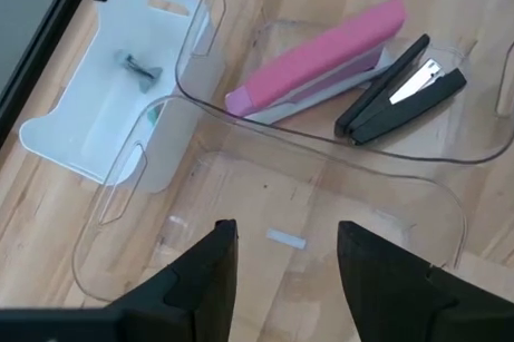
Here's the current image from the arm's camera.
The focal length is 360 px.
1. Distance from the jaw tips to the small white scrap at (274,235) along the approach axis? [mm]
220 mm
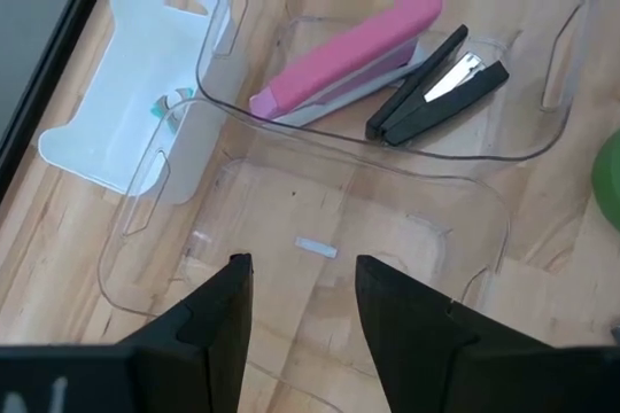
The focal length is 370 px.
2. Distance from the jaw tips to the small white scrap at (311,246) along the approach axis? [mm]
224 mm
